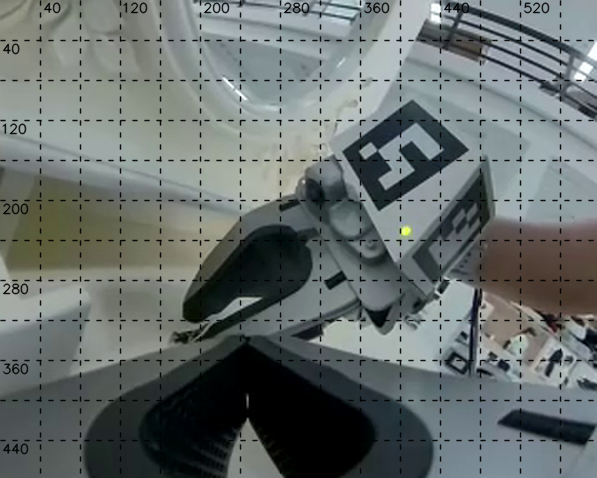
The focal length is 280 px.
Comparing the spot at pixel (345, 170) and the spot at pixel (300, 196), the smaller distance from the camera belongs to the spot at pixel (345, 170).
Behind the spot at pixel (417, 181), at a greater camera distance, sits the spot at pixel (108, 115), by 59 mm.
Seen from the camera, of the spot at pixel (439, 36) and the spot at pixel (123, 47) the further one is the spot at pixel (439, 36).
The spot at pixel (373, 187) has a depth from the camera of 146 mm.
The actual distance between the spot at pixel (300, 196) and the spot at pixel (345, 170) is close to 44 mm.
